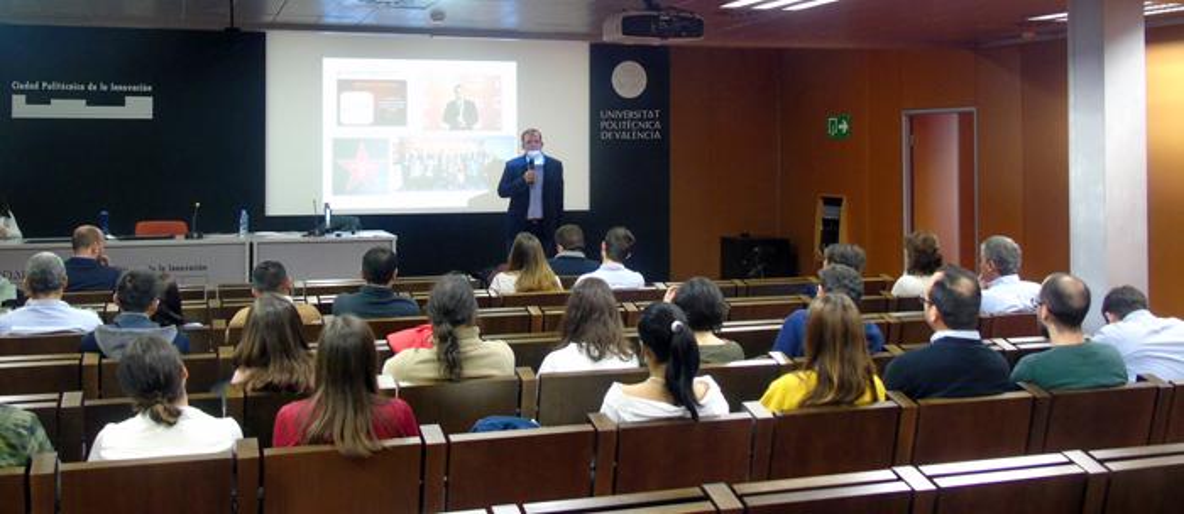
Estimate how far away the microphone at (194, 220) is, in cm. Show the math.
Edges: (195, 201), (195, 238)
True size across the view ≈ 35.0 cm
Size in the image = 238 - 201 = 37 px
Focal length ≈ 1120 px
Depth = focal length · true size / size in the image = 1120 · 35.0 / 37 = 1059.5 cm
